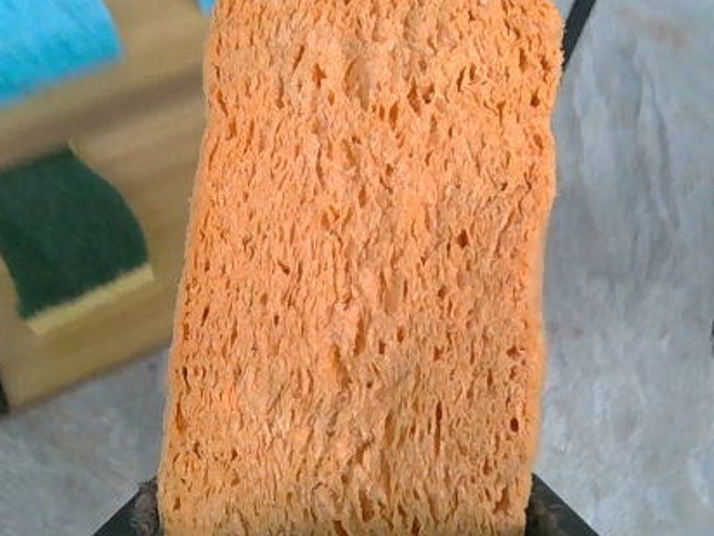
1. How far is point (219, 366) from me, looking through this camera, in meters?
In this image, the depth of point (219, 366) is roughly 0.081 m.
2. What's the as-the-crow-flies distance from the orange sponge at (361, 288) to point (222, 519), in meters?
distance from the orange sponge at (361, 288) to point (222, 519) is roughly 0.031 m
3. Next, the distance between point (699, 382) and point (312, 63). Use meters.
In the real scene, point (699, 382) and point (312, 63) are separated by 0.335 m, point to point.
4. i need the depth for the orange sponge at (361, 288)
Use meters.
Relative to the camera, the orange sponge at (361, 288) sits at a depth of 0.081 m.
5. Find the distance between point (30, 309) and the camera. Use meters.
The depth of point (30, 309) is 0.307 m.
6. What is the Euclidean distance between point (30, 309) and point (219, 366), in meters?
The actual distance between point (30, 309) and point (219, 366) is close to 0.264 m.
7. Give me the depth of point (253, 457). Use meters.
Seen from the camera, point (253, 457) lies at a depth of 0.078 m.
